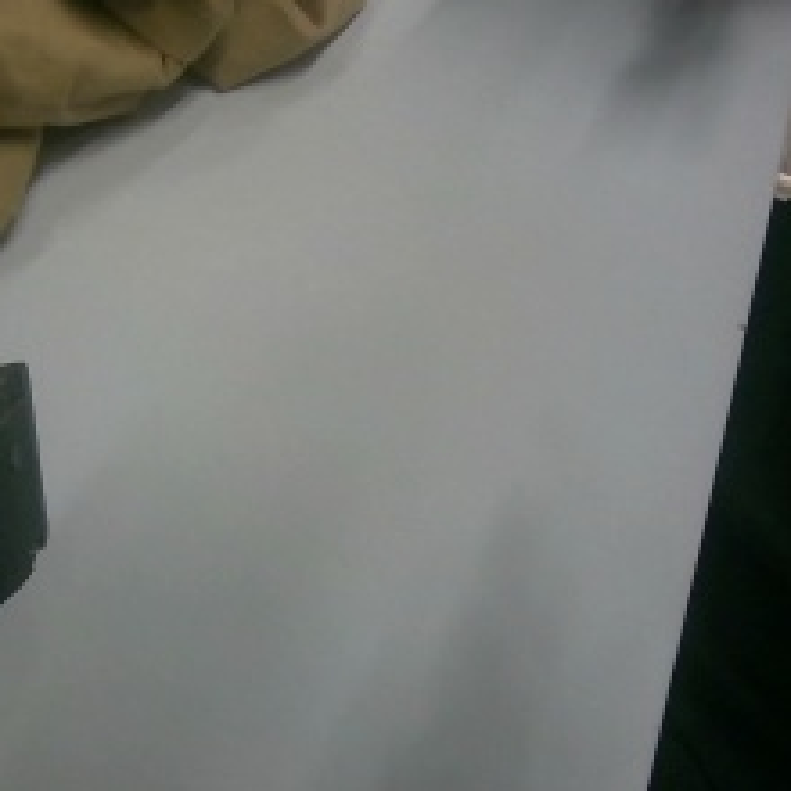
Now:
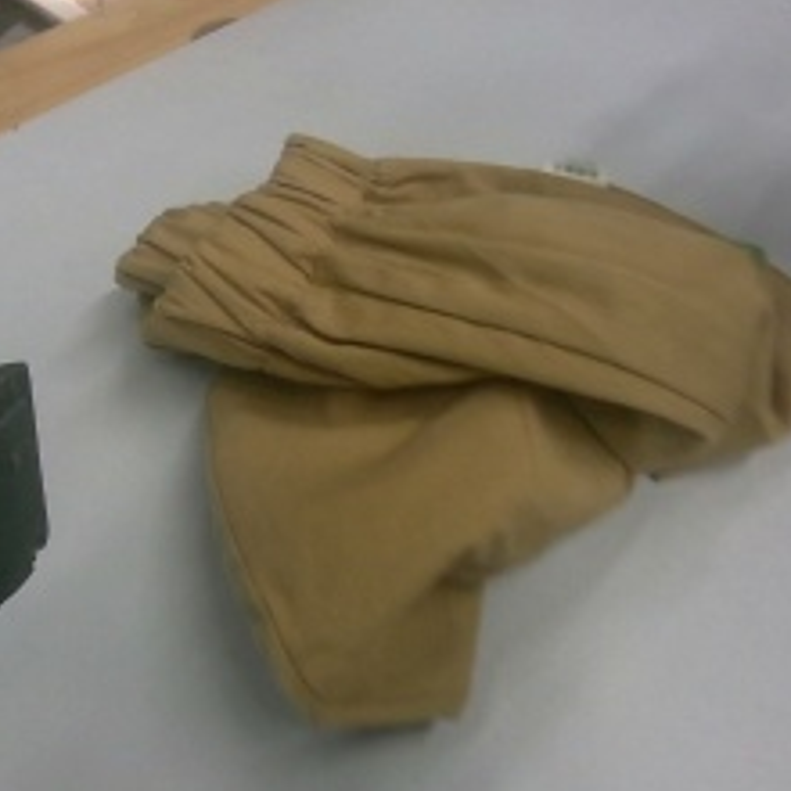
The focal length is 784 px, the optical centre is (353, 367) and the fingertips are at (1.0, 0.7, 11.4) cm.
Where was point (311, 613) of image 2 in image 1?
out of view
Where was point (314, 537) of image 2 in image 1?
out of view
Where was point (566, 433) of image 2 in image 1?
[82, 10]
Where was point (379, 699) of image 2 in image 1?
out of view
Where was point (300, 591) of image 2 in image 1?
out of view
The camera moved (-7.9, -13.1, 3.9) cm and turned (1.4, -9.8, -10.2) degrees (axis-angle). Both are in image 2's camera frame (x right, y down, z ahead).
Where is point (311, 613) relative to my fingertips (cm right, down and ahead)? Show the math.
In image 1: out of view, so can't triangulate
Estimated depth ~ 17.7 cm
Right of the camera = (x - centre x) * depth / focal length = (311 - 353) * 17.7 / 784 = -0.9 cm
Down from the camera = (y - centre y) * depth / focal length = (613 - 367) * 17.7 / 784 = 5.6 cm
Offset = (right, down, depth) - fingertips = (-0.9, 5.6, 17.7) - (1.0, 0.7, 11.4) = (-1.9, 4.9, 6.3) cm
If I closed now, would that point be between the fingertips? no
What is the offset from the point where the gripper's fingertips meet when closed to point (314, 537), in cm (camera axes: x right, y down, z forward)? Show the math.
In image 1: out of view, so can't triangulate
Estimated depth ~ 18.6 cm
Right of the camera = (x - centre x) * depth / focal length = (314 - 353) * 18.6 / 784 = -0.9 cm
Down from the camera = (y - centre y) * depth / focal length = (537 - 367) * 18.6 / 784 = 4.0 cm
Offset = (right, down, depth) - fingertips = (-0.9, 4.0, 18.6) - (1.0, 0.7, 11.4) = (-1.9, 3.3, 7.2) cm
If I closed now, would that point be between the fingertips? no
